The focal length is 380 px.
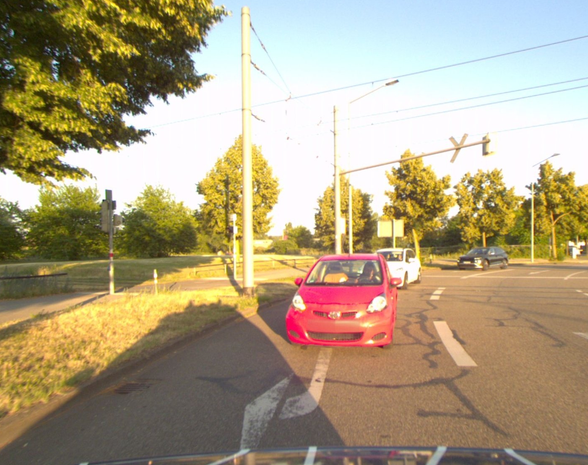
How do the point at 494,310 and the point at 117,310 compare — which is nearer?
the point at 494,310

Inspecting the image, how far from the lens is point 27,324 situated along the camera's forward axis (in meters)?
8.98

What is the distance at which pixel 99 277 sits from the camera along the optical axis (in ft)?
84.0

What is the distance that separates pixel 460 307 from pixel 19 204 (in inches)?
2059

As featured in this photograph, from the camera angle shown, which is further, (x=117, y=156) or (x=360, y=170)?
(x=360, y=170)

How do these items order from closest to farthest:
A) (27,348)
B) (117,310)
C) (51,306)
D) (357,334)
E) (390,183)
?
(357,334) < (27,348) < (117,310) < (51,306) < (390,183)

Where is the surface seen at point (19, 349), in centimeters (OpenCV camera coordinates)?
(-462, 199, 663)

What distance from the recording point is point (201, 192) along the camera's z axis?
2693cm

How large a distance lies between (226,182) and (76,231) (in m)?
30.1

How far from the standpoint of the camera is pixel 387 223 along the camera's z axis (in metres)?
25.6

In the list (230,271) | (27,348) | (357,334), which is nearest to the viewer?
(357,334)

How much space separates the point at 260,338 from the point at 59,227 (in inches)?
1927

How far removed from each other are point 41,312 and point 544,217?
43.4 meters

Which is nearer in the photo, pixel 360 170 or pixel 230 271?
pixel 360 170

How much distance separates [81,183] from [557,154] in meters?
39.7

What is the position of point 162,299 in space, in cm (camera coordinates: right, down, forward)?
(-405, 210, 1203)

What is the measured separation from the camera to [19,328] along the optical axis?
824 centimetres

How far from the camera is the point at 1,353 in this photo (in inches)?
246

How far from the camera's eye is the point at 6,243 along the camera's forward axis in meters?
45.3

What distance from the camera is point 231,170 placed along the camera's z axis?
2915 cm

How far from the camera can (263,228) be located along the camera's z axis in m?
27.8

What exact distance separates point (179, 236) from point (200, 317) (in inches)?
1680

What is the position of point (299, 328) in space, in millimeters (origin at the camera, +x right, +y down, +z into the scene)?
(98, 1423, 5588)
